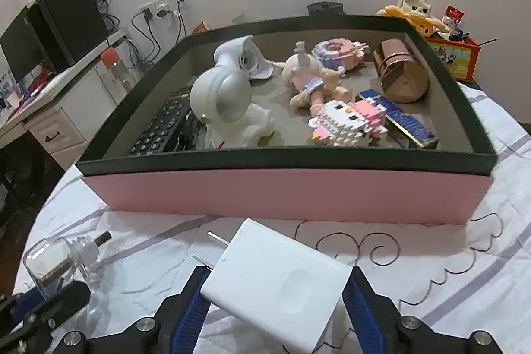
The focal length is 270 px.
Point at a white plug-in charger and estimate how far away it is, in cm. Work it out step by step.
Pixel: (281, 284)
Edges: (255, 326), (297, 241)
Apparent size = √((297 − 255)² + (326 − 241)²) = 95 px
Physical size ≈ 3.7 cm
Distance = focal length × physical size / apparent size = 270 × 3.7 / 95 = 10.5 cm
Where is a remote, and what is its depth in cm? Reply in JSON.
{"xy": [160, 130], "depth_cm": 22.6}
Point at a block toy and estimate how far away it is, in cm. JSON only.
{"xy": [350, 121], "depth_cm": 16.7}
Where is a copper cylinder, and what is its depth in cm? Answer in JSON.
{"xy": [401, 74], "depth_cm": 18.9}
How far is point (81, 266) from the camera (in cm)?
14.3
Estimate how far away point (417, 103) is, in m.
0.207
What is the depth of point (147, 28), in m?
0.896
